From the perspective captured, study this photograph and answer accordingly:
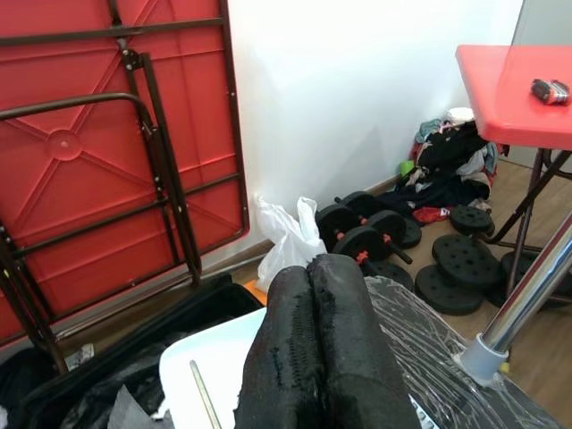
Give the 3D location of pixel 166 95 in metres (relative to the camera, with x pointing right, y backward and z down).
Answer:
(-0.291, -0.849, -0.271)

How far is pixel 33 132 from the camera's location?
710 millimetres

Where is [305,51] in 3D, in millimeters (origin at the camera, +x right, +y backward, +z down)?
(45, -1130, -497)

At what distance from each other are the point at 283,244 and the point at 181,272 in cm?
31.4

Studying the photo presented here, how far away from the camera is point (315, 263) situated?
96 mm

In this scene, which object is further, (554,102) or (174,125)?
(174,125)

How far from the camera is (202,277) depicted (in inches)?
47.66

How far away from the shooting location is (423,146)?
5.528 feet

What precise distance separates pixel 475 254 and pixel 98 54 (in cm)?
124.2

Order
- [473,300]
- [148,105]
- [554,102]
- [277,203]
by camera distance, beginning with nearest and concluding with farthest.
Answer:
[554,102] → [148,105] → [473,300] → [277,203]

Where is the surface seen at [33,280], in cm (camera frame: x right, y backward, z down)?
(-57.6, -80.6, 15.6)

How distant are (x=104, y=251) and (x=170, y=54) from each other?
0.499 metres

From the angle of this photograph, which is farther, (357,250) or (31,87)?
(357,250)

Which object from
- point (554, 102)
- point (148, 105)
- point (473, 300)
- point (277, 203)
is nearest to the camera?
point (554, 102)

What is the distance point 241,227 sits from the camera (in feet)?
3.779

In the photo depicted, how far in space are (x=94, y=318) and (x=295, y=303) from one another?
1.011m

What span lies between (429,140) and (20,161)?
5.025ft

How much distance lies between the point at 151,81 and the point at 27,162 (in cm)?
29.6

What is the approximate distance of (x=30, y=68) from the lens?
673mm

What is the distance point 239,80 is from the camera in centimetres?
101.8

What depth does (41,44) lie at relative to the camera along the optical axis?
0.669 metres

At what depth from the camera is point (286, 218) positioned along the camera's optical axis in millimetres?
1144
